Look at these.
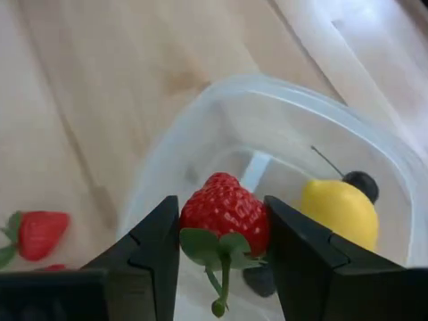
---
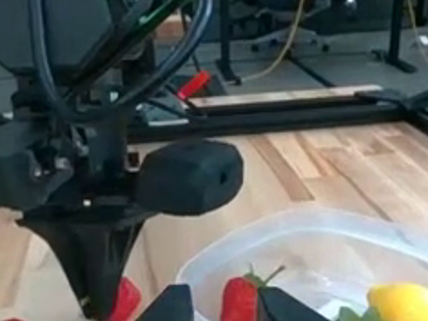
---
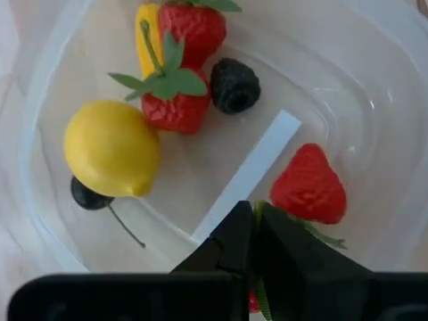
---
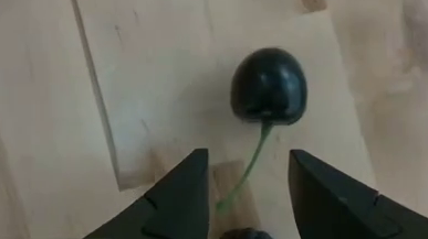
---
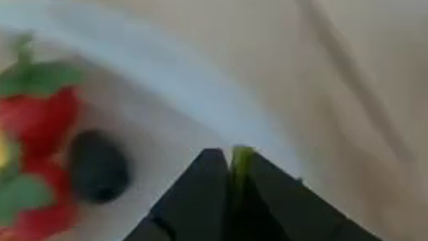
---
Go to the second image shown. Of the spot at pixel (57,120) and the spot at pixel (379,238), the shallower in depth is the spot at pixel (57,120).
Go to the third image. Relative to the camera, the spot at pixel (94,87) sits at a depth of 18.1 cm.
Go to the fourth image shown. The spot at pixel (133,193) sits 12.5 cm from the camera.
